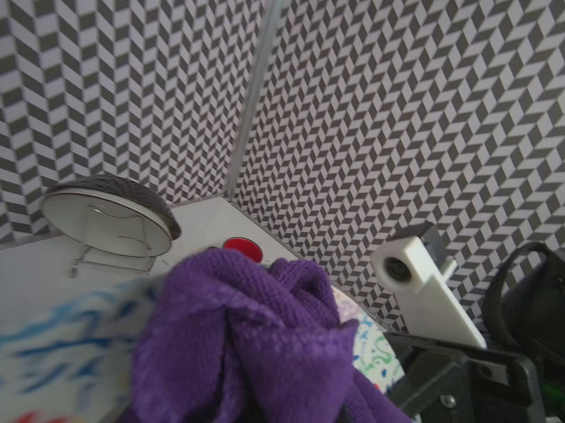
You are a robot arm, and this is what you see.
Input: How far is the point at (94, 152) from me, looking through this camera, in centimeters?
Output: About 45.2 cm
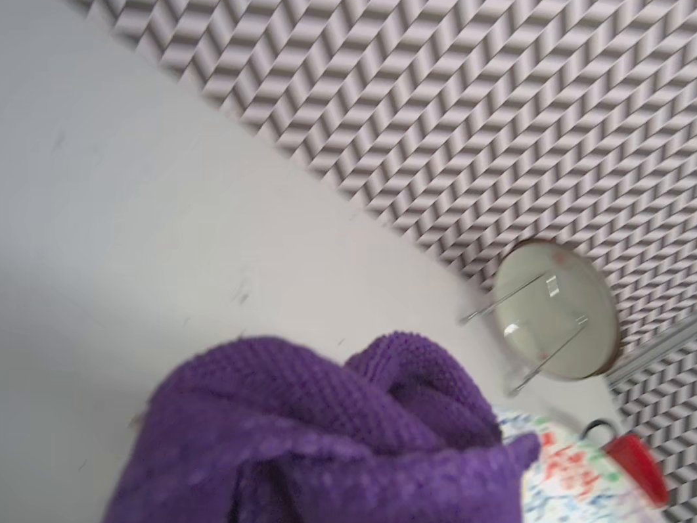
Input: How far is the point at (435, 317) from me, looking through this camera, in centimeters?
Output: About 61.0 cm
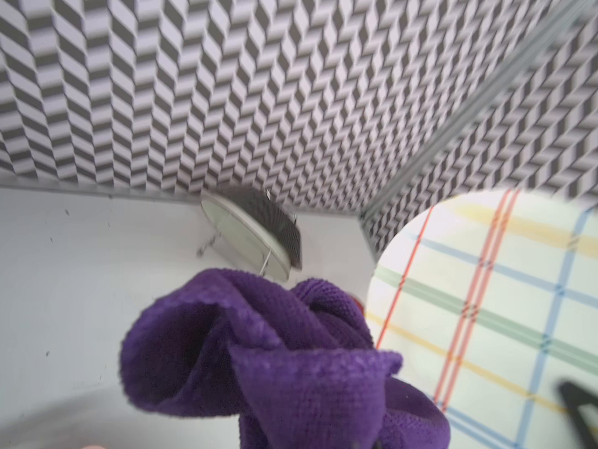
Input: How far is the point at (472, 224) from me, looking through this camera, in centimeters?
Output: About 25.0 cm
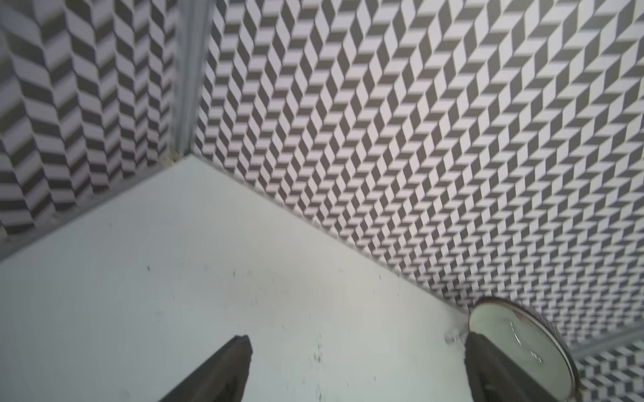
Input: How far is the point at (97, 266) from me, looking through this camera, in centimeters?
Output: About 28.9 cm
